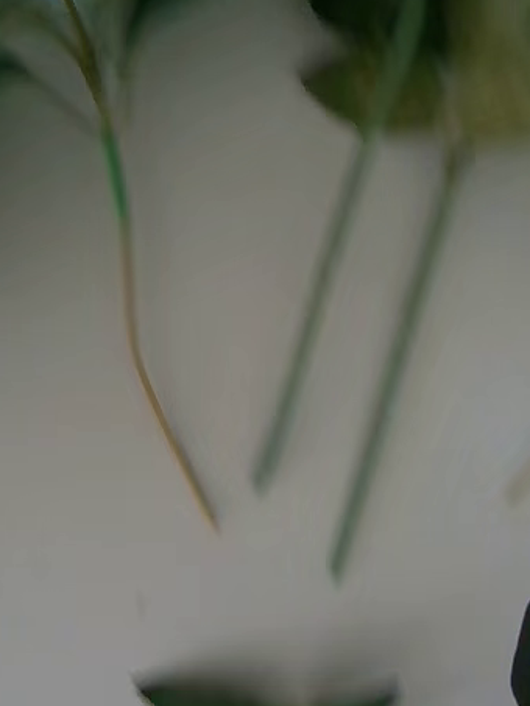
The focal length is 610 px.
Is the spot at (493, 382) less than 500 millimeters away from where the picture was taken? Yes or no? Yes
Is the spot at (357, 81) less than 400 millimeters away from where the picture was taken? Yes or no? Yes
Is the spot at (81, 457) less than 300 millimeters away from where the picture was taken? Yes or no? Yes
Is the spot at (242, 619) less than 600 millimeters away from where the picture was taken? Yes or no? Yes
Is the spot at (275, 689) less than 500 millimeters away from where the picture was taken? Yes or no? Yes
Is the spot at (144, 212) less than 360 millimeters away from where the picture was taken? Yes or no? Yes
